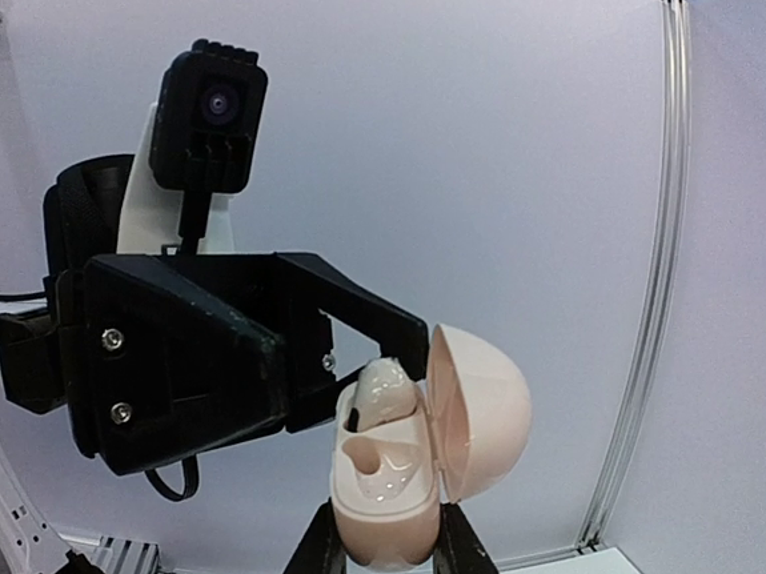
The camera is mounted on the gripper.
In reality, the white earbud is 13 millimeters wide.
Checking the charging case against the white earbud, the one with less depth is the charging case.
